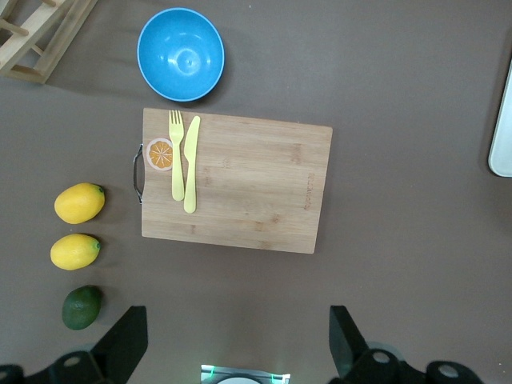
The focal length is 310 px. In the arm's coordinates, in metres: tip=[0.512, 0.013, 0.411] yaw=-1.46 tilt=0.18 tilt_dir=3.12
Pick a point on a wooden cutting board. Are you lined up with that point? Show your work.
Wooden cutting board: at (262, 168)
Going straight down, the gripper lands at: (258, 170)
Gap right in the image ≈ 0.007 m
Gap up in the image ≈ 0.003 m
Image right, in the arm's axes = (cos(yaw), sin(yaw)) = (cos(-1.46), sin(-1.46)) = (0.111, -0.994)
Image up, in the arm's axes = (-sin(yaw), cos(yaw)) = (0.994, 0.111)
Move = gap right × image right + gap up × image up = 0.007 × (0.111, -0.994) + 0.003 × (0.994, 0.111) = (0.004, -0.007) m
Target = tip + move = (0.512, 0.013) + (0.004, -0.007) = (0.516, 0.006) m
Length of the move = √(0.004² + (-0.007)²) = 0.008 m
Lined up (within 0.02 m)? 0.008 < 0.02, so yes
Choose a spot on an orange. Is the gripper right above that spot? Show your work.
Orange: at (158, 151)
Going straight down, the gripper lands at: (258, 170)
Gap right in the image ≈ -0.172 m
Gap up in the image ≈ 0.037 m
Image right, in the arm's axes = (cos(yaw), sin(yaw)) = (cos(-1.46), sin(-1.46)) = (0.111, -0.994)
Image up, in the arm's axes = (-sin(yaw), cos(yaw)) = (0.994, 0.111)
Move = gap right × image right + gap up × image up = -0.172 × (0.111, -0.994) + 0.037 × (0.994, 0.111) = (0.018, 0.175) m
Target = tip + move = (0.512, 0.013) + (0.018, 0.175) = (0.530, 0.188) m
Length of the move = √(0.018² + 0.175²) = 0.176 m
Lined up (within 0.02 m)? 0.176 ≥ 0.02, so no
